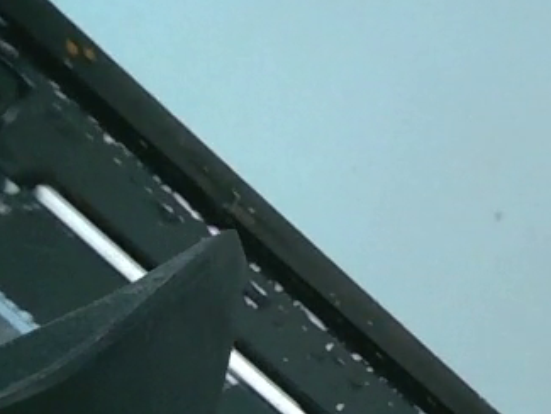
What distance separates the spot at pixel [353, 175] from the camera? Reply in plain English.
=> The camera is 427 mm from the spot at pixel [353, 175].
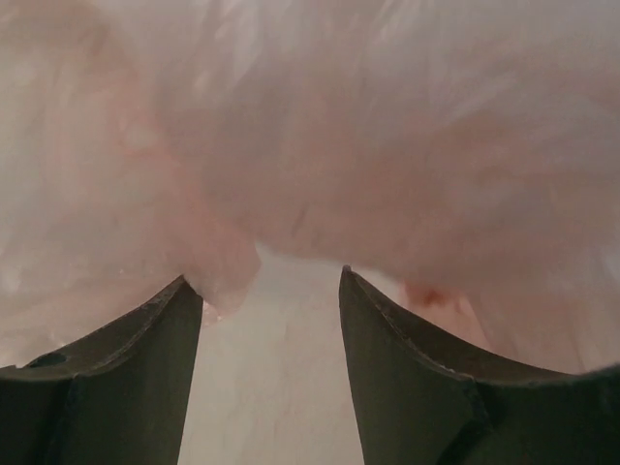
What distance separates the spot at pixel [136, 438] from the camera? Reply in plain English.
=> The camera is 76 mm from the spot at pixel [136, 438].
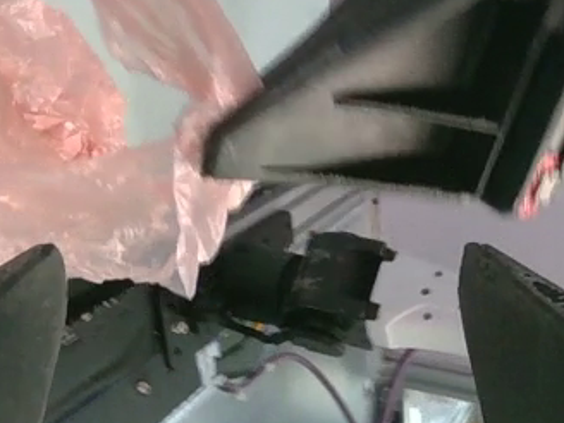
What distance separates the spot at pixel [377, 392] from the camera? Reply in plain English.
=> The camera is 960 mm from the spot at pixel [377, 392].
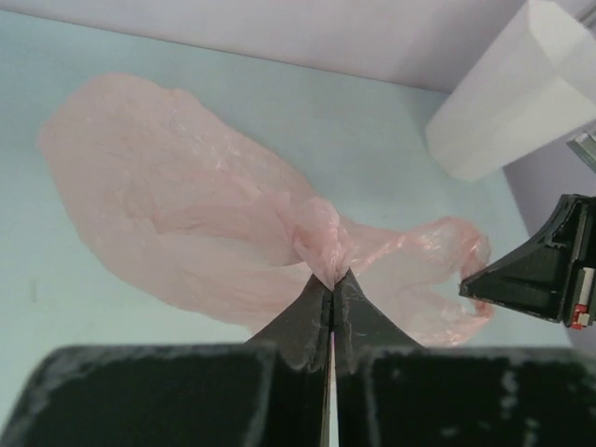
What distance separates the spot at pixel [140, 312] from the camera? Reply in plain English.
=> The camera is 488 mm from the spot at pixel [140, 312].
